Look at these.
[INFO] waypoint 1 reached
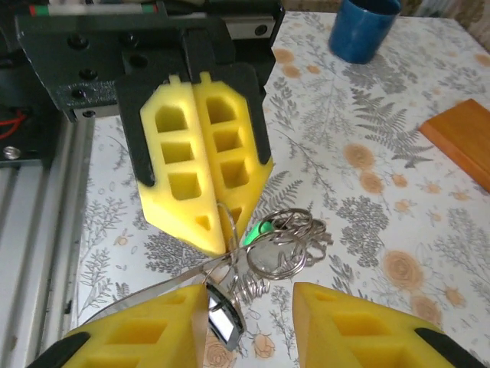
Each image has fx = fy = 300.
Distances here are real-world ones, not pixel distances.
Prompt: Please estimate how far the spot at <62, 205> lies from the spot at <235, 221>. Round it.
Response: It's about 26 cm.

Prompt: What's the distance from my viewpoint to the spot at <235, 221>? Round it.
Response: Around 11 cm.

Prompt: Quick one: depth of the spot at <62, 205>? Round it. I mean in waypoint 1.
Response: The depth is 30 cm.

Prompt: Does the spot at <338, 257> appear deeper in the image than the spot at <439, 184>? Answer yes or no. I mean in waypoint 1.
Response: no

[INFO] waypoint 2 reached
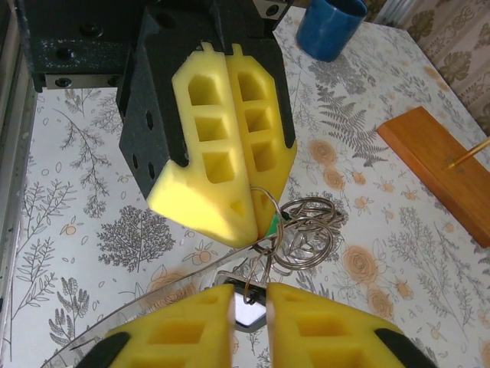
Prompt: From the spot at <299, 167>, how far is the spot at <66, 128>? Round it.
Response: Just about 25 cm.

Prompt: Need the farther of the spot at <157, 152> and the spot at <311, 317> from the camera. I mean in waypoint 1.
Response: Probably the spot at <157, 152>.

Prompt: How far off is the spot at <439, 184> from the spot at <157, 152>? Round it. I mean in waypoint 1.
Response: 39 cm or so.

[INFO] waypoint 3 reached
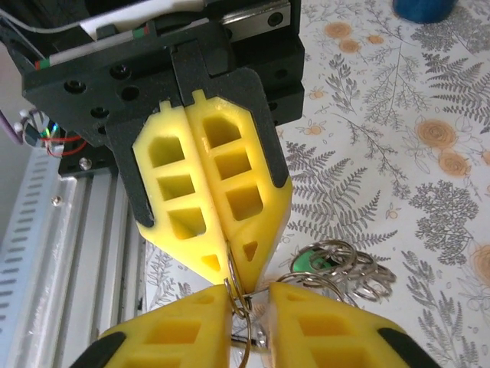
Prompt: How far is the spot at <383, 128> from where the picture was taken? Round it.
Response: Its depth is about 34 cm.

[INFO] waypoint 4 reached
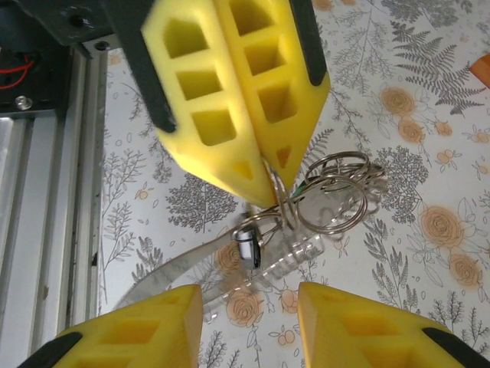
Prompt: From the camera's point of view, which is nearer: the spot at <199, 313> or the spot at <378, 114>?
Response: That's the spot at <199, 313>.

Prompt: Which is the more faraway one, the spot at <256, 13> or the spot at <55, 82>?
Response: The spot at <55, 82>, by depth.

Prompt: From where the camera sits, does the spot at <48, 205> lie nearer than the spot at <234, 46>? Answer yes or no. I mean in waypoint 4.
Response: no

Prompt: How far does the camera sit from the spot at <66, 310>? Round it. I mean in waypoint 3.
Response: About 27 cm from the camera.

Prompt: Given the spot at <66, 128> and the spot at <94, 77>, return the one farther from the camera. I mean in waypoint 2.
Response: The spot at <66, 128> is the more distant one.

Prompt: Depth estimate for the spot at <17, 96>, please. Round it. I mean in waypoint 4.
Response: The camera is 29 cm from the spot at <17, 96>.

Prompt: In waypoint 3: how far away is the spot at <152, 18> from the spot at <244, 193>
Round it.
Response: It's about 8 cm.

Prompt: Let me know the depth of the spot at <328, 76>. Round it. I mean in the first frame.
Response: It's 47 cm away.

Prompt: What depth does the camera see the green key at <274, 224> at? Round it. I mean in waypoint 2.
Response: It's 11 cm away.

